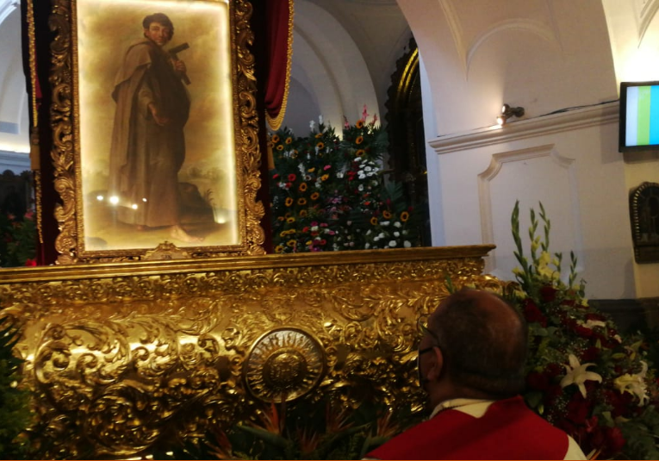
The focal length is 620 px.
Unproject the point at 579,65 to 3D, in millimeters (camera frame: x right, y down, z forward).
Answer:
(1878, -1244, 4684)

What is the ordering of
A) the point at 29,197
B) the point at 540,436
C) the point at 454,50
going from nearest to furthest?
the point at 540,436 < the point at 454,50 < the point at 29,197

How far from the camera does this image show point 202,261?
259 cm

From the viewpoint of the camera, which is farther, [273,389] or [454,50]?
[454,50]

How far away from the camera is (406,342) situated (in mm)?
2771

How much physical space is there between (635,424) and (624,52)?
11.1ft

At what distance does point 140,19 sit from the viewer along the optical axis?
3.97 meters

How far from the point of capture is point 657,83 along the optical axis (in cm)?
434

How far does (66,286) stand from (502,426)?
6.00 ft

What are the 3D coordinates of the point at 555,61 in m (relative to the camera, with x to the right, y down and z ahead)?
(1.75, -1.31, 4.82)

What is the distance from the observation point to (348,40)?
7.99m

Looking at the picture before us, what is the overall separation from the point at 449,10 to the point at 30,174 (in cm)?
560

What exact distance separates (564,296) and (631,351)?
287 millimetres

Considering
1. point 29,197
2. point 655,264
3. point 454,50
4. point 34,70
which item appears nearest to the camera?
point 34,70

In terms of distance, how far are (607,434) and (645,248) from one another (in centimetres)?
297

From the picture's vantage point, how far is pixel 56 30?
150 inches

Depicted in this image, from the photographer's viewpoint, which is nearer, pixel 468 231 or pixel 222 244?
pixel 222 244

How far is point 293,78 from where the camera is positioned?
29.1ft

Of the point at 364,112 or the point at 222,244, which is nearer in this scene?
the point at 222,244

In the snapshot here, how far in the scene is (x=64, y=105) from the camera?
3.77m

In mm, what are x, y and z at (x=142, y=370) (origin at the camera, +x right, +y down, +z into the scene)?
(-706, 527, 2354)

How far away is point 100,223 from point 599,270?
3484 millimetres

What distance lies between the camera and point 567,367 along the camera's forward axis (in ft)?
6.61
